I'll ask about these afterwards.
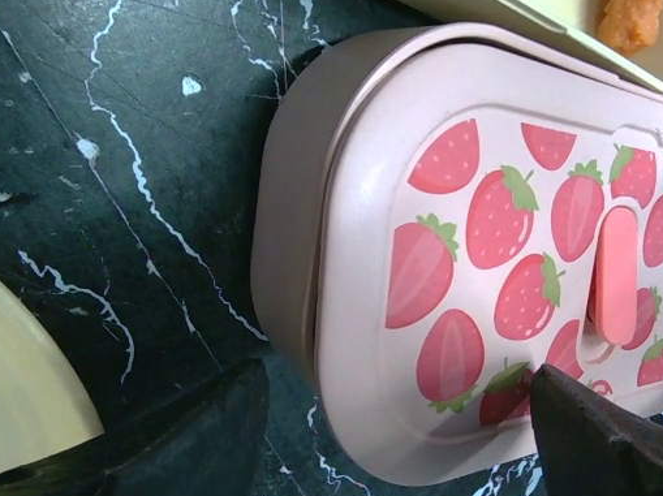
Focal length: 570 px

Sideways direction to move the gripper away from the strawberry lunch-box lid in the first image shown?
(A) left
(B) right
(A)
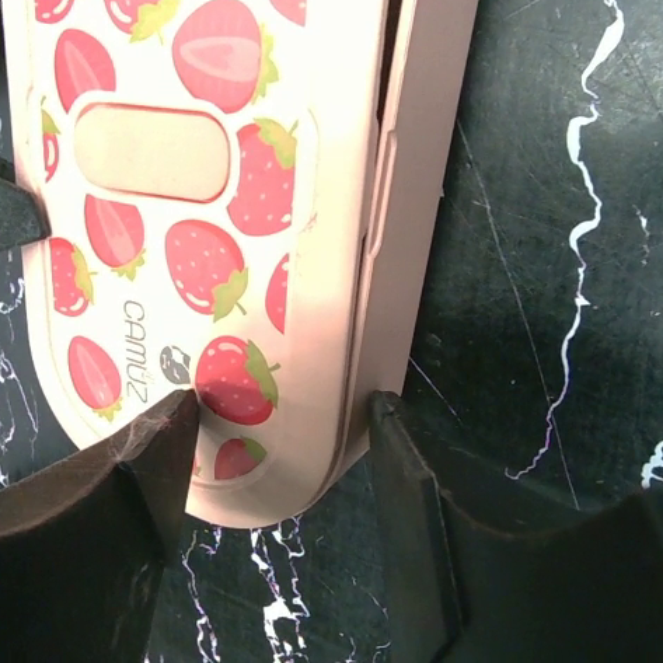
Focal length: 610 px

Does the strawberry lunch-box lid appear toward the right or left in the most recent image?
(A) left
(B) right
(A)
